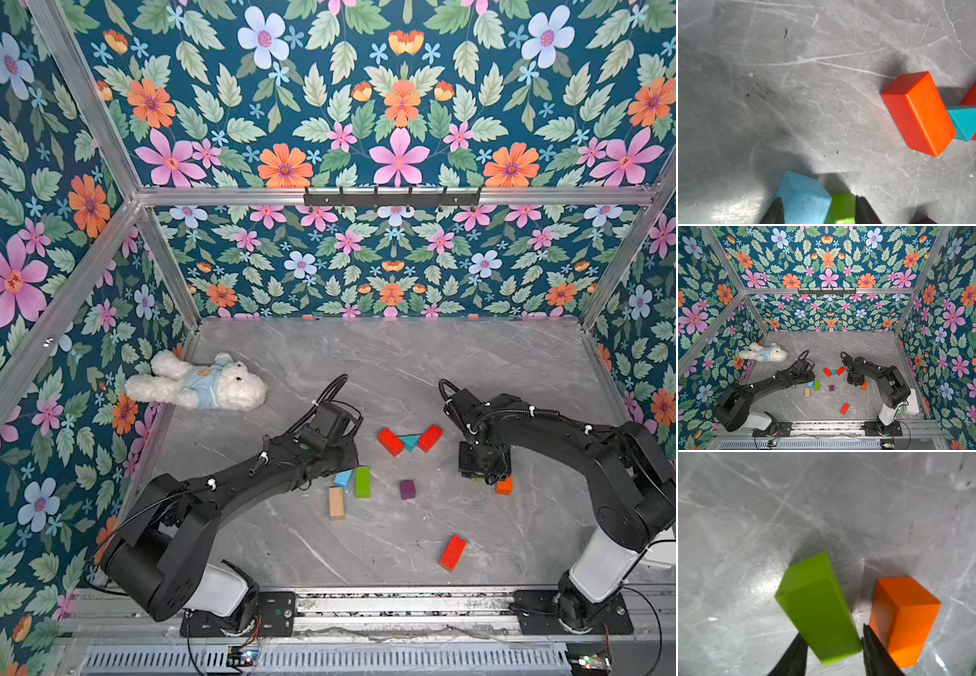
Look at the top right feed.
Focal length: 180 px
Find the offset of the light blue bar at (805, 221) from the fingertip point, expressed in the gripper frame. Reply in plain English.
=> I can touch the light blue bar at (805, 221) with my fingertips by moving 12 mm to the left, 16 mm down and 2 mm forward.
